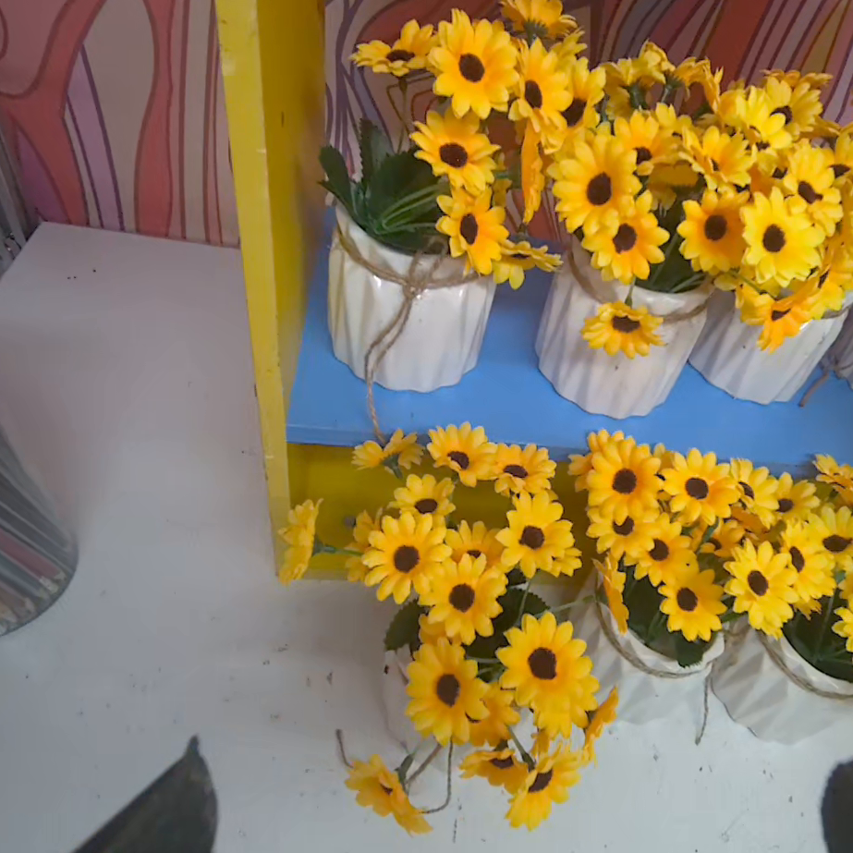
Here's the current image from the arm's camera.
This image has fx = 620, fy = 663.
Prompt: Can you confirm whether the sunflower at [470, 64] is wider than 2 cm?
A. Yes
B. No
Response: A.

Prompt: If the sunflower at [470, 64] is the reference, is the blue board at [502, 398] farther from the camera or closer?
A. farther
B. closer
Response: A.

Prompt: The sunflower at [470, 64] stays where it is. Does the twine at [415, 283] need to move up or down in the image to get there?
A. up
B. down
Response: A.

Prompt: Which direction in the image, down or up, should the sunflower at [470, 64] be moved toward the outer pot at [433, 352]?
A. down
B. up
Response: A.

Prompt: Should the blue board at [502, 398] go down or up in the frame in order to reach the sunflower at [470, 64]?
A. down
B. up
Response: B.

